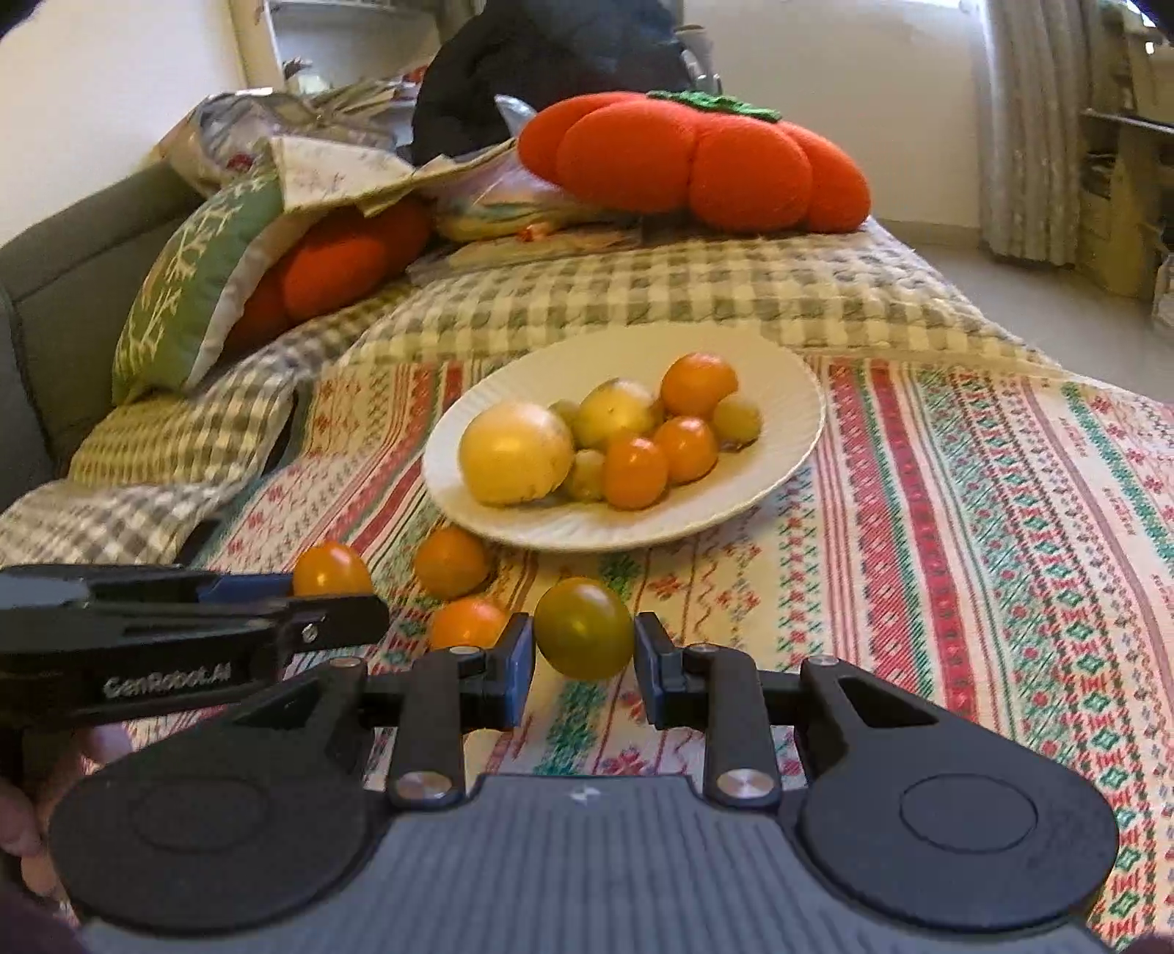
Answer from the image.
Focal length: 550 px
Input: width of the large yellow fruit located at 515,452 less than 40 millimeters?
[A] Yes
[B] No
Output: B
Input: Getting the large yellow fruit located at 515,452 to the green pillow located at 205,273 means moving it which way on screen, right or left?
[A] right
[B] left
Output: B
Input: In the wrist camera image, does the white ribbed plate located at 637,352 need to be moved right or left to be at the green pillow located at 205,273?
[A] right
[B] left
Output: B
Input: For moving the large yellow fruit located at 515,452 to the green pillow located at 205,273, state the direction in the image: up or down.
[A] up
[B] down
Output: A
